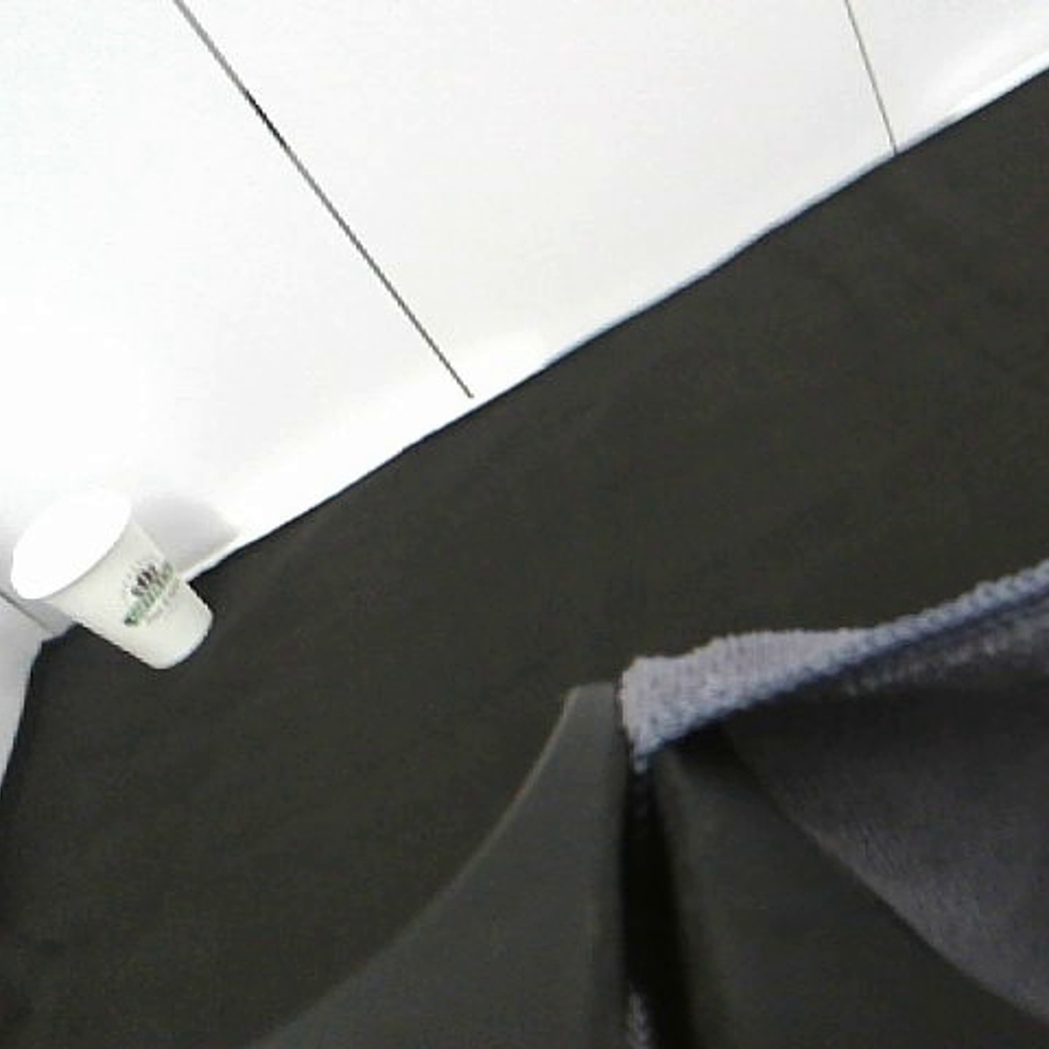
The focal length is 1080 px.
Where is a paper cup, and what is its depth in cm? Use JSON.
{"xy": [119, 582], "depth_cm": 75.3}
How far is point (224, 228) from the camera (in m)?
0.72
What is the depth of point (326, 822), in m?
0.63
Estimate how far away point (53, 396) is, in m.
0.77
